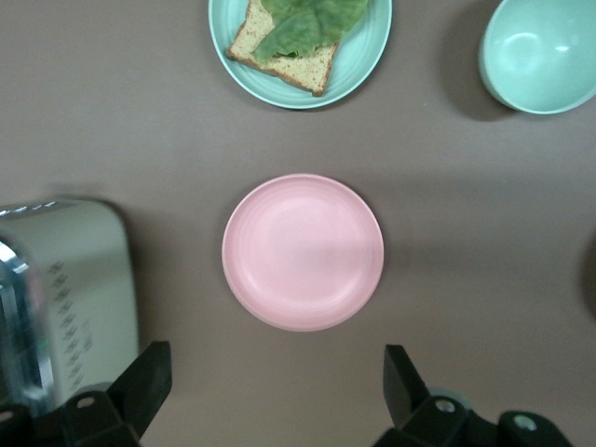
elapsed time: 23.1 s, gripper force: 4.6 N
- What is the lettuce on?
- The lettuce is on a slice of bread.
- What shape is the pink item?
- Round, like a disc.
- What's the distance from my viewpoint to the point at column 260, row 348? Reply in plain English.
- 19.1 inches, roughly.
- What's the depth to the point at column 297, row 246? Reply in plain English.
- Somewhere near 17.9 inches.
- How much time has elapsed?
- 23.1 seconds have elapsed.
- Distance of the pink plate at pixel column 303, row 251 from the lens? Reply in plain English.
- The depth is 17.9 inches.
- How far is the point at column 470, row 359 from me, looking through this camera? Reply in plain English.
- Depth: 18.9 inches.
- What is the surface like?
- It is a plain, smooth, grey-brown surface.
